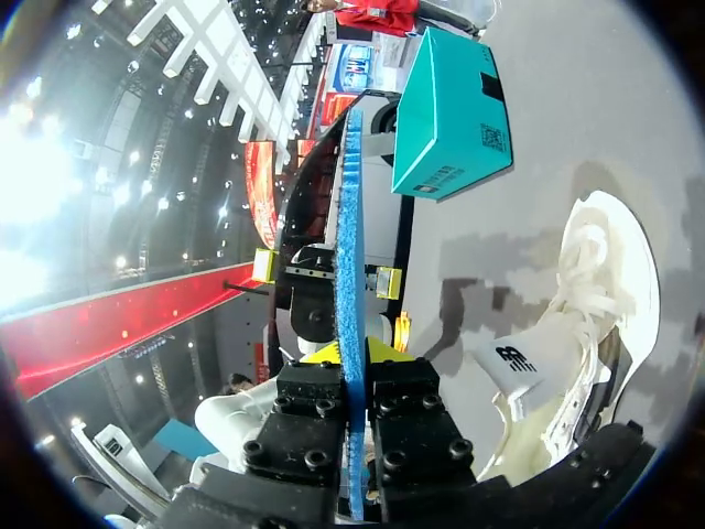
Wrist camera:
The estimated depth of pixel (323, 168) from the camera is 2558 mm.
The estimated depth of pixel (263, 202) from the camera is 6035 mm.
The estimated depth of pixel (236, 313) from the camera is 6038 mm.
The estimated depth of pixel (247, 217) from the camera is 6447 mm.
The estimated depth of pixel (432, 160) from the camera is 361 mm.
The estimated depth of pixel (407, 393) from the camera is 73 mm.
